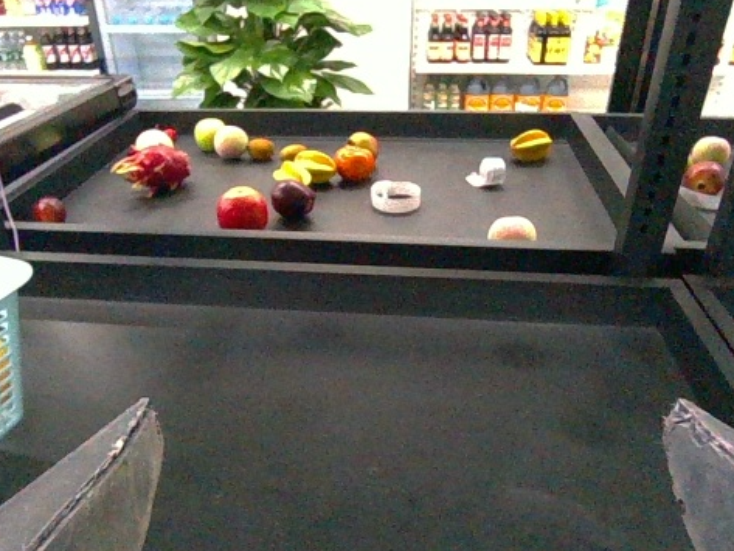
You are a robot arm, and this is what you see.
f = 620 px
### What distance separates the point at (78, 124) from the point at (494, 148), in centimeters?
96.3 cm

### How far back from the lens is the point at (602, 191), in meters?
1.232 m

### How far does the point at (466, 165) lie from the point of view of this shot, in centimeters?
140.7 cm

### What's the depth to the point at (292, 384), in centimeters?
77.6 cm

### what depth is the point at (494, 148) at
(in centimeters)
150.7 cm

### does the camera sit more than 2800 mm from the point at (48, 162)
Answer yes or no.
No

